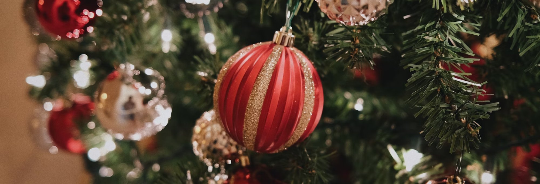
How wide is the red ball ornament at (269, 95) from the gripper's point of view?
75 millimetres

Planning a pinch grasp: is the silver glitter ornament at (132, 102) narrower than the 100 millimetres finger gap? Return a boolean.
True

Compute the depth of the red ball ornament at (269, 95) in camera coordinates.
271 millimetres

